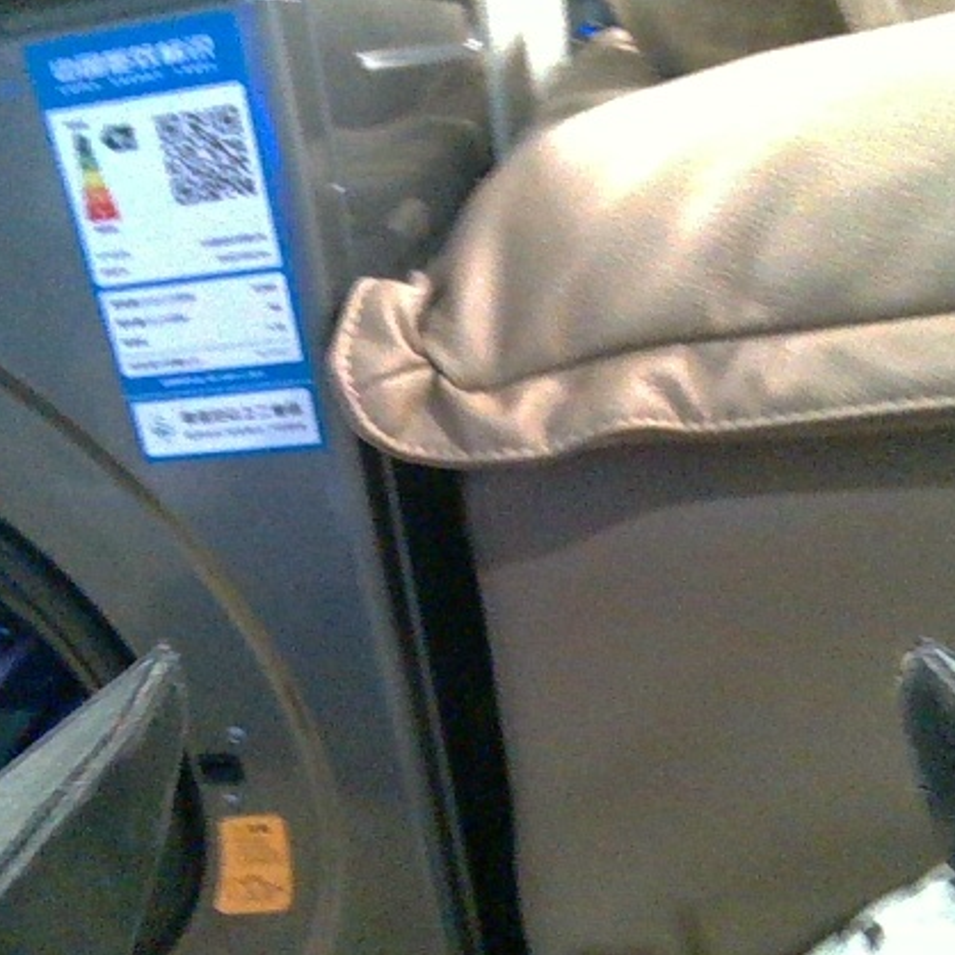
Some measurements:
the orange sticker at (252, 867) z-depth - 0.403m
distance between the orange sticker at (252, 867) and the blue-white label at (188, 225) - 0.284m
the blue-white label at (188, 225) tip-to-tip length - 0.130m
